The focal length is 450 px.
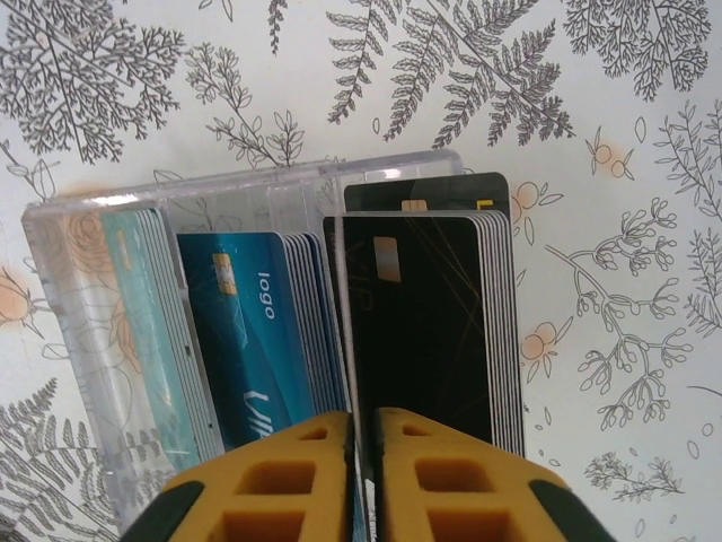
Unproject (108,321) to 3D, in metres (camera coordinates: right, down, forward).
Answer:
(-0.088, 0.018, 0.153)

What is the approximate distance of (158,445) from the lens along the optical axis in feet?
0.543

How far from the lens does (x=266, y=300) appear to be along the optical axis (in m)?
0.106

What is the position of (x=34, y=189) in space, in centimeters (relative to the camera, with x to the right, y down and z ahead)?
(-10.6, -2.6, 14.2)

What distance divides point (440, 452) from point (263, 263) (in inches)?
2.22

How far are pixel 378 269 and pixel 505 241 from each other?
0.031 meters

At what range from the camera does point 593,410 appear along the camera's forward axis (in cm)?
19.3

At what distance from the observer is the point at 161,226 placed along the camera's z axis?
3.96 inches

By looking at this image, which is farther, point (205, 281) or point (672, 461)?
point (672, 461)

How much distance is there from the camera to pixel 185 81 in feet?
0.466

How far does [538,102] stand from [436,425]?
0.130m

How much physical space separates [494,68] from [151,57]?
115 mm

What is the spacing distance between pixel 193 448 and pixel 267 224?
0.071 metres

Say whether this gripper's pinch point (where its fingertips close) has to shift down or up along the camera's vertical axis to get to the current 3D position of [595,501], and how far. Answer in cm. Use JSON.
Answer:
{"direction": "down", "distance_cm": 7.3}

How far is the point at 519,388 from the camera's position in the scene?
0.097m

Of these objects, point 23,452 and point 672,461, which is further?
point 672,461

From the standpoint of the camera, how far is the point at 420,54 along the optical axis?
0.151 m

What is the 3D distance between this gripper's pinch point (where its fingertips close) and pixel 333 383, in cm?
1.6

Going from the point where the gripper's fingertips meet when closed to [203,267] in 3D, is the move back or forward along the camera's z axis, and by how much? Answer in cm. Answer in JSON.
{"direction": "forward", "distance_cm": 2.5}

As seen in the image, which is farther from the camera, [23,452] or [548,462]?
[548,462]

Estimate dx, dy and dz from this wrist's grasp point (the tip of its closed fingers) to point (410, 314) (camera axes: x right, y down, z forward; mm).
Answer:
(10, -24, 8)

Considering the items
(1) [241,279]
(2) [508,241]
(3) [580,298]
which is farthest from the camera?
(3) [580,298]

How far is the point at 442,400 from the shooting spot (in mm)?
102

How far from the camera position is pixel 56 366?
154 millimetres

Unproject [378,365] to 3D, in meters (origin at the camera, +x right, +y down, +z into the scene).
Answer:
(0.004, 0.024, 0.111)

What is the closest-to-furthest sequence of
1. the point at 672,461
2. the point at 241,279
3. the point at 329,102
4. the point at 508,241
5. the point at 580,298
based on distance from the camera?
the point at 508,241 → the point at 241,279 → the point at 329,102 → the point at 580,298 → the point at 672,461

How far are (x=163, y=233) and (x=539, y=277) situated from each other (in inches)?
5.43
